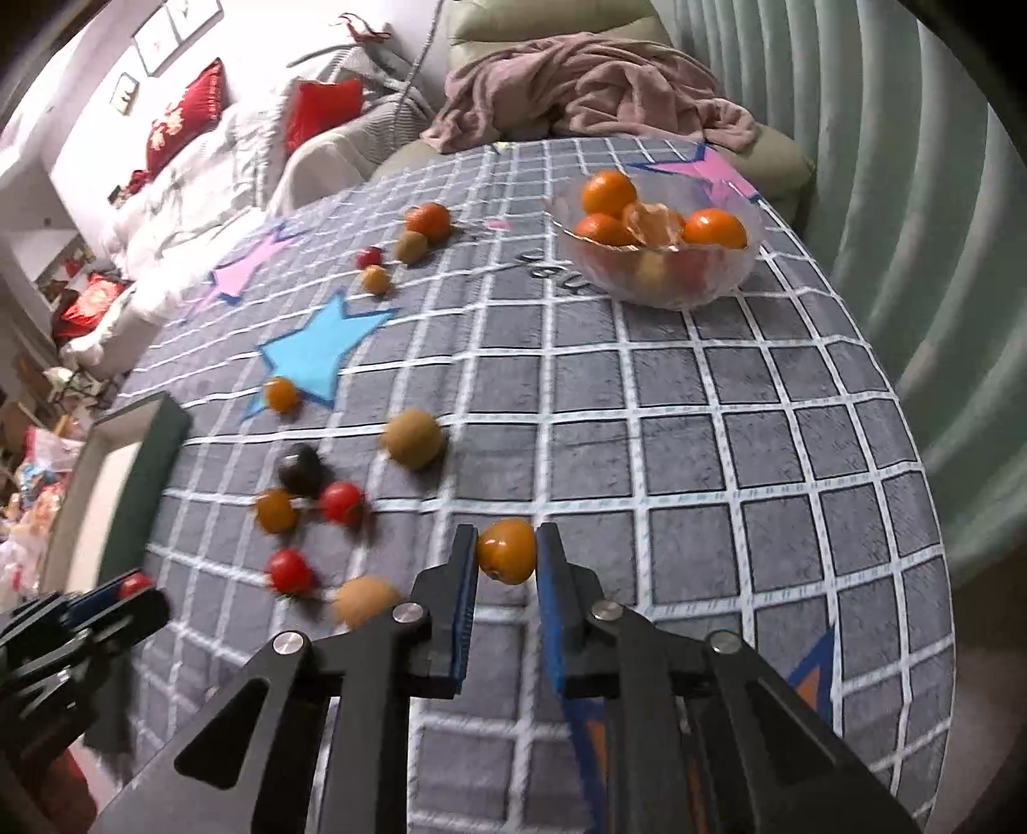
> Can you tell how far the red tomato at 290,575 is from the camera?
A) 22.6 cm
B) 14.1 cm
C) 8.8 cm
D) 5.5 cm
B
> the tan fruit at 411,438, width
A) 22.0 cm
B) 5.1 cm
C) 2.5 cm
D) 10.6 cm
C
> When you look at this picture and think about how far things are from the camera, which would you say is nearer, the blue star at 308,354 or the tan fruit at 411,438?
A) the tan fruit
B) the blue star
A
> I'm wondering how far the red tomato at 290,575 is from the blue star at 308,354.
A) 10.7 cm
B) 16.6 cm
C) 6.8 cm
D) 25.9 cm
B
